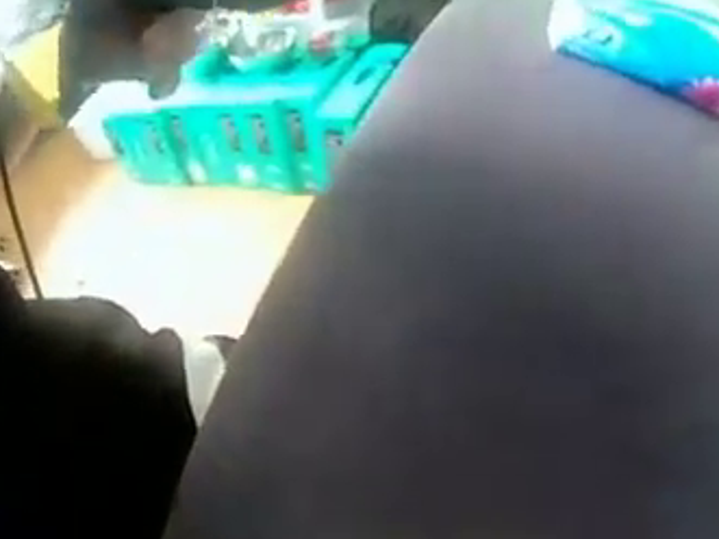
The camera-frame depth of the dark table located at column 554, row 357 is 15.0 cm.
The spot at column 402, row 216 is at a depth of 20.1 cm.
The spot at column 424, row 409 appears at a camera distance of 14.6 cm.
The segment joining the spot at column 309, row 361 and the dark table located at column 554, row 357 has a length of 8.8 cm.
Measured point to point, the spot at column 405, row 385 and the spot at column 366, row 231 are 7.4 cm apart.
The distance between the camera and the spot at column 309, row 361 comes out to 16.3 cm.
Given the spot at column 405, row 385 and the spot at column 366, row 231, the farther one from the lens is the spot at column 366, row 231.
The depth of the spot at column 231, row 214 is 136.6 cm.
